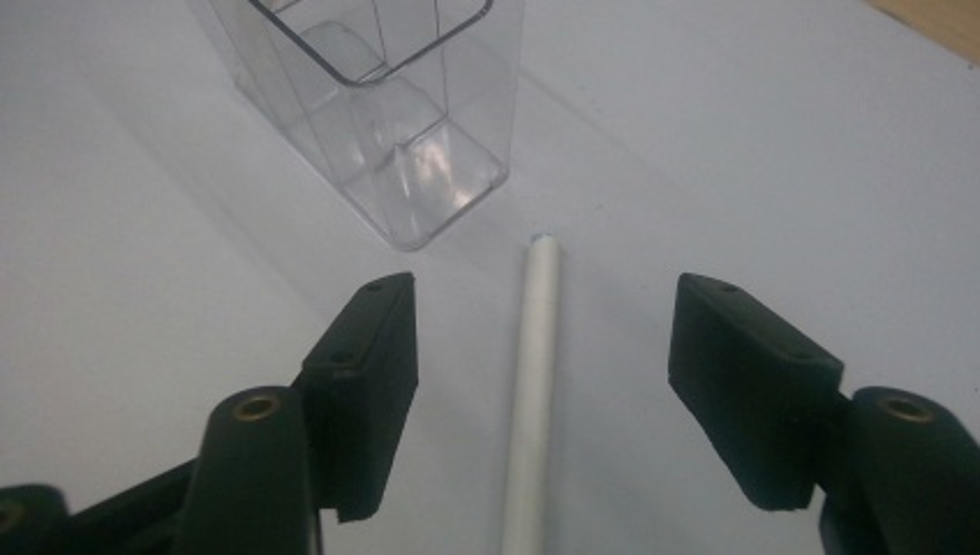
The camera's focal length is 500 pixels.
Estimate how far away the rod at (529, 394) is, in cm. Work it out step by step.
Physical span ~ 1.2 cm
Endpoints: (515, 394), (552, 396)
Apparent span = sqrt((552 - 515)**2 + (396 - 394)**2) = 37 px
Depth = focal length * physical span / apparent span = 500 * 1.2 / 37 = 16.2 cm
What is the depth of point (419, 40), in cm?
24.4
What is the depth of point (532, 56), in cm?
24.4
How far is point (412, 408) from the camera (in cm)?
17.3
